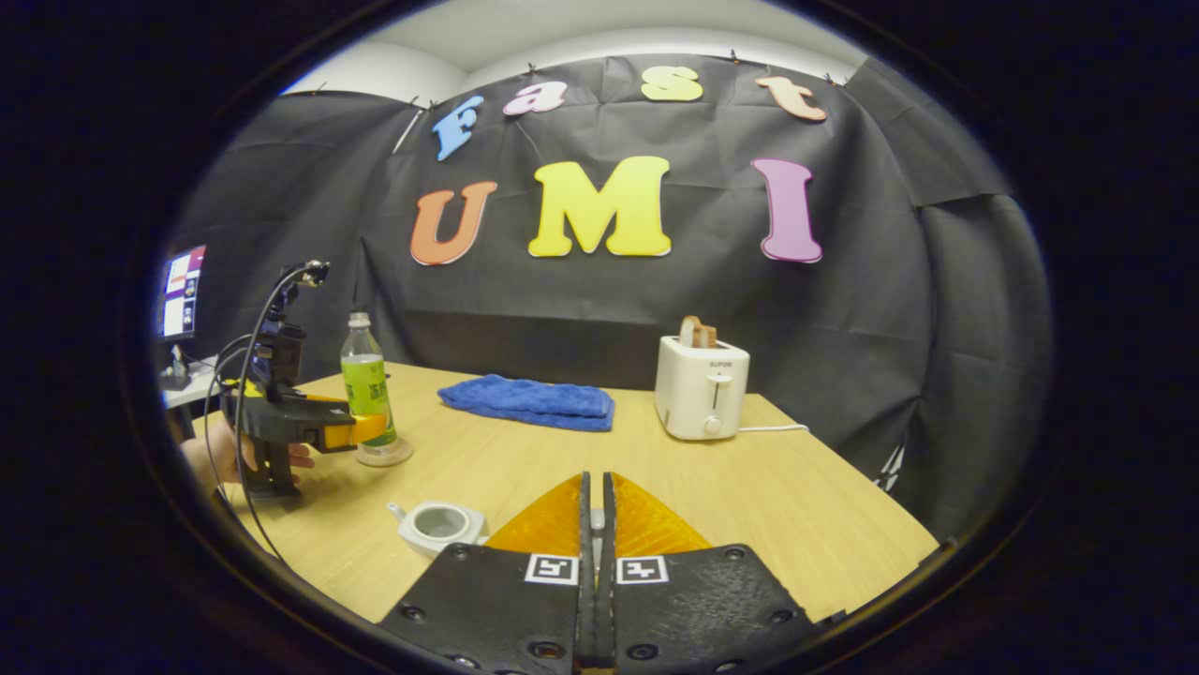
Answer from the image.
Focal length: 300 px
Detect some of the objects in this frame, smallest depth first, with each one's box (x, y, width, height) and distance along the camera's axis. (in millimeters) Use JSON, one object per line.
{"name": "green labeled plastic bottle", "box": [340, 305, 72, 161], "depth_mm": 280}
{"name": "white toaster", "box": [655, 336, 94, 104], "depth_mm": 436}
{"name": "blue towel", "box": [438, 374, 176, 57], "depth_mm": 533}
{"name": "yellow letter M", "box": [528, 157, 143, 100], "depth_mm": 640}
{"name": "orange letter U", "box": [410, 182, 87, 83], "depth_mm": 780}

